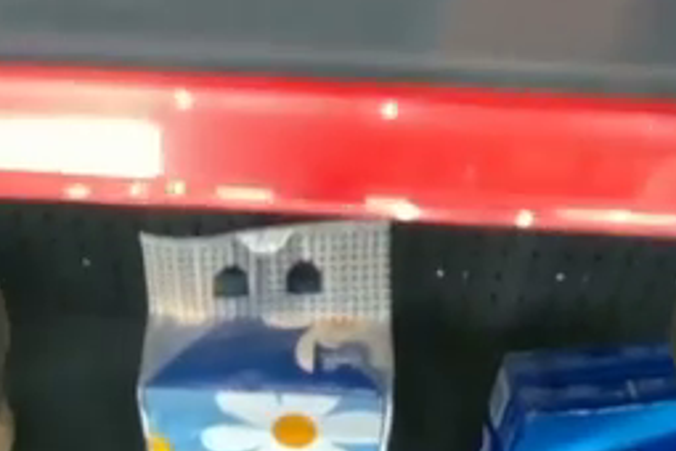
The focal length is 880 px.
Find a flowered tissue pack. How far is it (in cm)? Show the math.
Location: (266, 356)
Endpoints: (141, 403), (391, 403)
Apparent size = 391 - 141 = 250 px
Physical size ≈ 13.0 cm
Depth = focal length * physical size / apparent size = 880 * 13.0 / 250 = 45.8 cm
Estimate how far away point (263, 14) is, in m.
0.284
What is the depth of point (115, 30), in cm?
27.4
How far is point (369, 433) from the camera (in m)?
0.469
